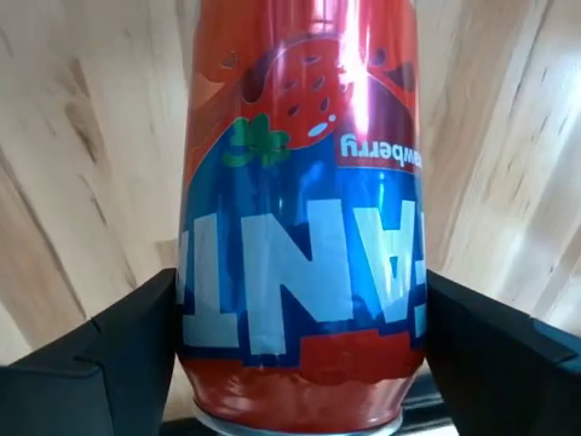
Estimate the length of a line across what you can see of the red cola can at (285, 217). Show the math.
Physical size ≈ 5.2 cm
Endpoints: (182, 217), (423, 217)
Size in the image = 423 - 182 = 241 px
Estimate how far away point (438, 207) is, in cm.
25.9
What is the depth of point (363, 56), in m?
0.079
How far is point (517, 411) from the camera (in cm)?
6.5
